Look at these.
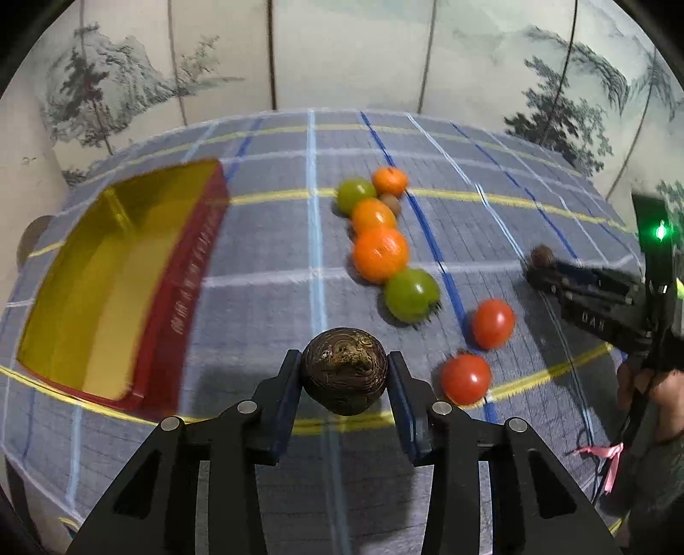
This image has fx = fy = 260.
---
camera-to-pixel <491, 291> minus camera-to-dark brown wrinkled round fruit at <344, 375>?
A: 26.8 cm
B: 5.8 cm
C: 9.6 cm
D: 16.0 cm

C: 9.6 cm

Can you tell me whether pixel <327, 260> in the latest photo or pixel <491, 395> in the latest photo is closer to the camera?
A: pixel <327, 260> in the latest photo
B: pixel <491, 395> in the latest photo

B: pixel <491, 395> in the latest photo

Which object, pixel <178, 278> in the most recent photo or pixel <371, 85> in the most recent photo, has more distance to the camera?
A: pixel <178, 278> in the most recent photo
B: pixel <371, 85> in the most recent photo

B: pixel <371, 85> in the most recent photo

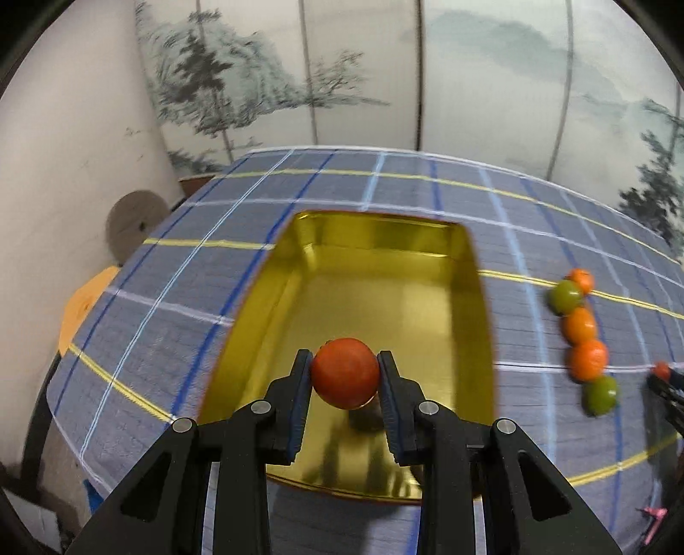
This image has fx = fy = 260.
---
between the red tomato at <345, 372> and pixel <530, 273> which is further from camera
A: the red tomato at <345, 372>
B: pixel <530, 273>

B: pixel <530, 273>

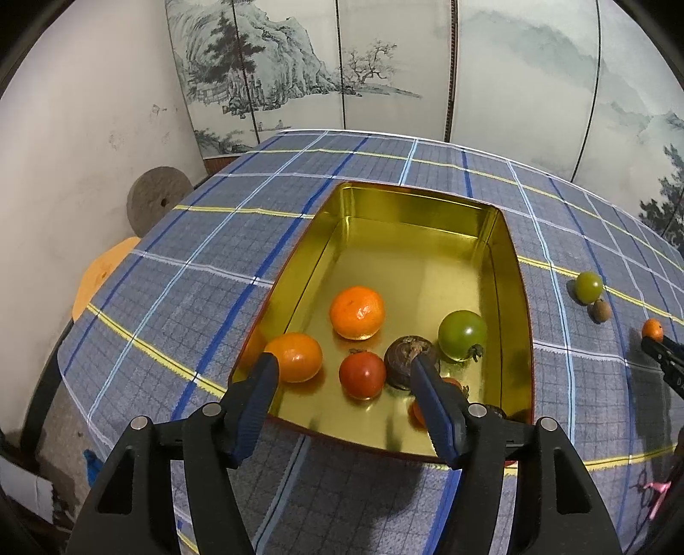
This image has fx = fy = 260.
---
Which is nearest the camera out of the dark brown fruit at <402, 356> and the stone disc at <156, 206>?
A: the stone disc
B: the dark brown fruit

B: the dark brown fruit

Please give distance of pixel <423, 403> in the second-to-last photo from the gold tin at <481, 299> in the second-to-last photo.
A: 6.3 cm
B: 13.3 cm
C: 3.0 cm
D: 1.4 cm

B: 13.3 cm

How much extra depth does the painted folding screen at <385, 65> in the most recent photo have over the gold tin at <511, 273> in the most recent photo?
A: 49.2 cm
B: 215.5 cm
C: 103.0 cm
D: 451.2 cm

A: 49.2 cm

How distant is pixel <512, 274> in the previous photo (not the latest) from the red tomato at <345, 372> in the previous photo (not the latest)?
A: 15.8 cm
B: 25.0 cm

B: 25.0 cm

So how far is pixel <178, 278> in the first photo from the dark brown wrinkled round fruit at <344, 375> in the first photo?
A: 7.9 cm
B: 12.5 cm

B: 12.5 cm

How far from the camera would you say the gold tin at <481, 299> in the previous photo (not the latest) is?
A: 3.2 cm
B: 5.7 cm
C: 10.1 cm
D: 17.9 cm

D: 17.9 cm

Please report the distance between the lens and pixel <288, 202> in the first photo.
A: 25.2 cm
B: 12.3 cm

A: 25.2 cm

